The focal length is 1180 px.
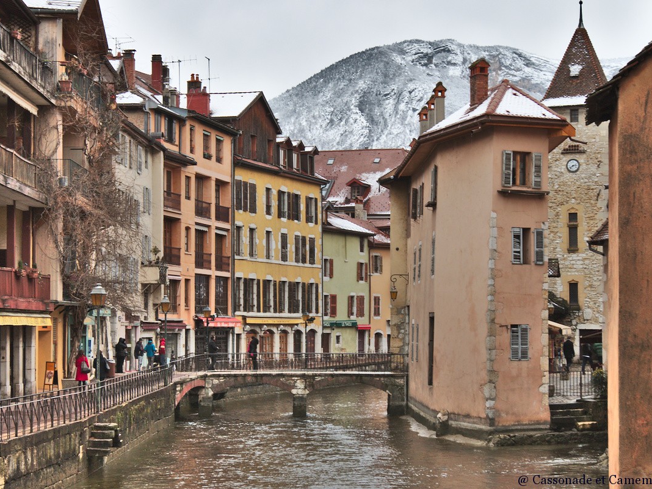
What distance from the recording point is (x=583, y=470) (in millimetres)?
30637

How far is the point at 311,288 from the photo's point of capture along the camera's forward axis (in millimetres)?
77681

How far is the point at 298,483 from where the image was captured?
3012cm

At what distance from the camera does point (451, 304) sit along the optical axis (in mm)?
38056

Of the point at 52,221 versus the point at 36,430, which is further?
the point at 52,221

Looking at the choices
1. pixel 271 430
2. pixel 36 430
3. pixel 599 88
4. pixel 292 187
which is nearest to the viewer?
pixel 599 88

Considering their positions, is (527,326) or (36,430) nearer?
(36,430)

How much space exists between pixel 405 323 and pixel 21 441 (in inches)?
1265

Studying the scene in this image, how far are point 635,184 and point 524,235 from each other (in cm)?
1743

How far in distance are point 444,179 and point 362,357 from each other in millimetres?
17701

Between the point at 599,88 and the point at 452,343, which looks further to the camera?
the point at 452,343

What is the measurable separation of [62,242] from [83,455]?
36.0ft

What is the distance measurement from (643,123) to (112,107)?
2606 centimetres

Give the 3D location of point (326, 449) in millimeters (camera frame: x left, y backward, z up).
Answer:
(-29, -37285, -6504)

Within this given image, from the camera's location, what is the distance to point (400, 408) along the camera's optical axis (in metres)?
48.7

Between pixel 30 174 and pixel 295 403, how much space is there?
1938cm

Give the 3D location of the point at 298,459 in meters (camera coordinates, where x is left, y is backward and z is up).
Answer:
(0.82, -34.77, -6.36)

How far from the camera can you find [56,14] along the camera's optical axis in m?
37.0

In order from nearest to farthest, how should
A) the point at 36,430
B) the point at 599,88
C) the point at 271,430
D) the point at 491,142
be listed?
the point at 599,88
the point at 36,430
the point at 491,142
the point at 271,430

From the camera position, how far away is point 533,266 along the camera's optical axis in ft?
118

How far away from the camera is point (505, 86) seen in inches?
1516

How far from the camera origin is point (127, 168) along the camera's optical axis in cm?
5155

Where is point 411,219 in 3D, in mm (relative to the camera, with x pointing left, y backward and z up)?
(-3637, -49926, 1062)
